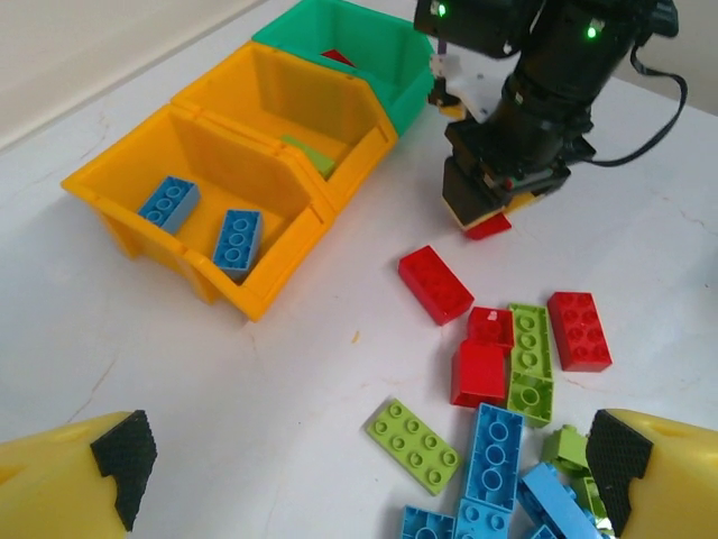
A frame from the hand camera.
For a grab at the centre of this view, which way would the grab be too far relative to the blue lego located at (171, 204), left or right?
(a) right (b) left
(a)
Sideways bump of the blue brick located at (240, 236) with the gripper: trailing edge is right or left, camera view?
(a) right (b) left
(a)
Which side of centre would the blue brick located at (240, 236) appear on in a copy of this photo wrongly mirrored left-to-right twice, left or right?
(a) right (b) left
(b)
